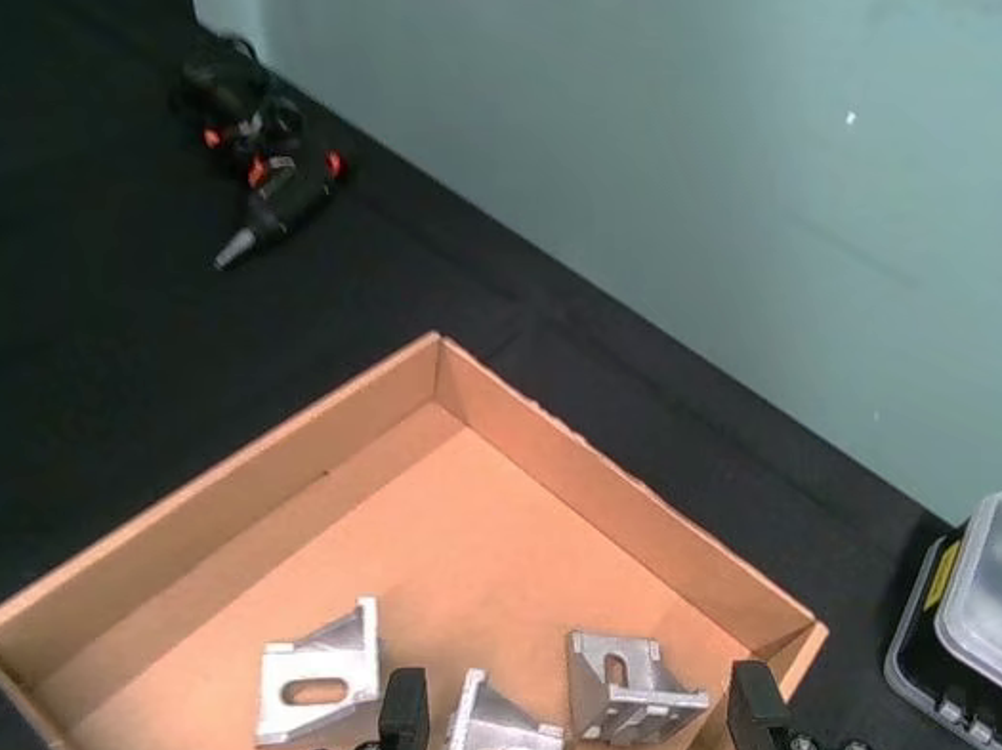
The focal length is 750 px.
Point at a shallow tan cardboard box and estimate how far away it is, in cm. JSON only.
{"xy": [428, 491], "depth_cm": 32.6}
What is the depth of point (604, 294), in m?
0.431
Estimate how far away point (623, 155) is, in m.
0.706
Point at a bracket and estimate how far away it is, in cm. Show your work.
Position in the image: (342, 651)
Edge pixels: (300, 640), (338, 718)
Apparent size = sqrt((338 - 300)**2 + (718 - 640)**2) = 87 px
Real size ~ 3.1 cm
Depth = focal length * real size / apparent size = 750 * 3.1 / 87 = 26.7 cm
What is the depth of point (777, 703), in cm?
14.6
